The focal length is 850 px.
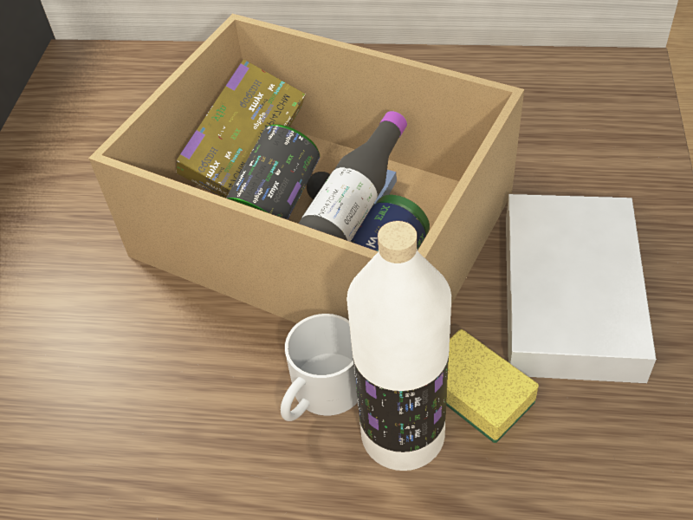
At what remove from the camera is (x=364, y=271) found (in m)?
0.70

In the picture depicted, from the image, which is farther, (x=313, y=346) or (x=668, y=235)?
(x=668, y=235)

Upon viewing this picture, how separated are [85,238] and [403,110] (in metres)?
0.44

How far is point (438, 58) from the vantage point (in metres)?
1.30

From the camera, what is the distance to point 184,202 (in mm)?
916

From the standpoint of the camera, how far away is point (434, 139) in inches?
42.74

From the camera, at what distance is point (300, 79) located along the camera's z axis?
1.12 meters

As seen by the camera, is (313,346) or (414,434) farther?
(313,346)

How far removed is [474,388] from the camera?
0.88 m

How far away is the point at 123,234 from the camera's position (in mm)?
1038

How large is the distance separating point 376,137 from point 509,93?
0.16 metres

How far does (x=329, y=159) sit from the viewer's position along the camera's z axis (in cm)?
116.2

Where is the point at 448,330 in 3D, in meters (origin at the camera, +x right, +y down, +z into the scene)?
(0.087, 0.060, 0.722)

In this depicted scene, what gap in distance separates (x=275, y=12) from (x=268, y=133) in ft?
1.51

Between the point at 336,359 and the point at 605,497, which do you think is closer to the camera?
the point at 605,497

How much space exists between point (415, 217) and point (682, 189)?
14.47 inches

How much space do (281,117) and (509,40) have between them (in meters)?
0.48

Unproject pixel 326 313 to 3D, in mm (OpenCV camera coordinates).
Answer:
(-23, 59, 942)

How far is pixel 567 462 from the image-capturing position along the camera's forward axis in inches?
33.74

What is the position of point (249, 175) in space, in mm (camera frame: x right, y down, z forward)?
(-109, -95, 955)

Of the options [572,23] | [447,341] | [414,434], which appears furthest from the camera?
[572,23]

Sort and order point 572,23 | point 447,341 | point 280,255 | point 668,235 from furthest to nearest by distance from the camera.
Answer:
point 572,23
point 668,235
point 280,255
point 447,341

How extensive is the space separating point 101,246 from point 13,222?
13.8 centimetres
